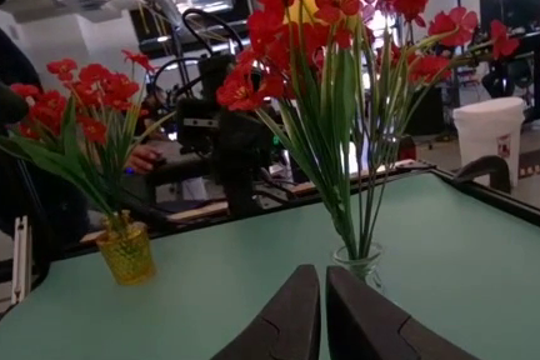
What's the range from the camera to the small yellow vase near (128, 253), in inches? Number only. 22.7
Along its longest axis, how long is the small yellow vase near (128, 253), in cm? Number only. 10.4
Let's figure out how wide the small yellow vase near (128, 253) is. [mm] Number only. 66
